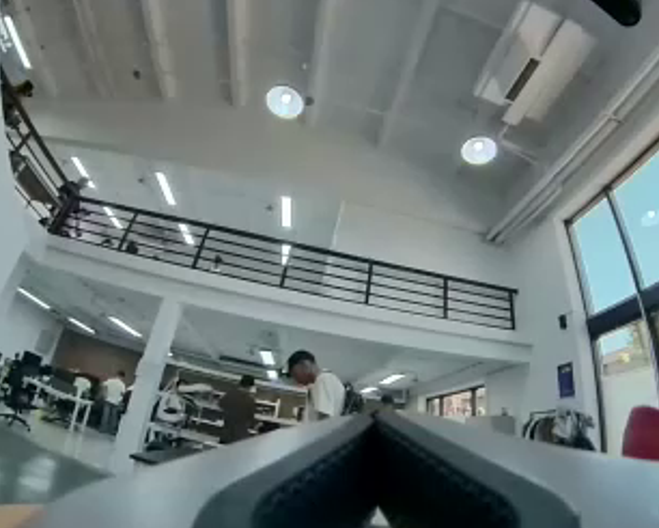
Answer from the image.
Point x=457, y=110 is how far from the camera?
It's 3894 millimetres away.
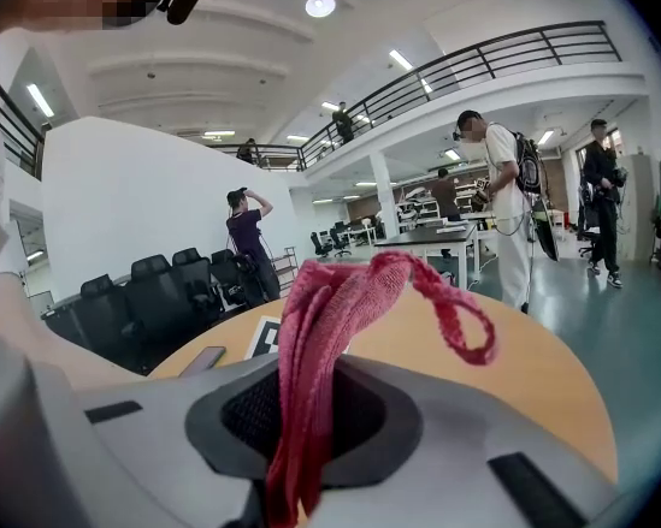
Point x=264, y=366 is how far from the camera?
It's 79 millimetres away.
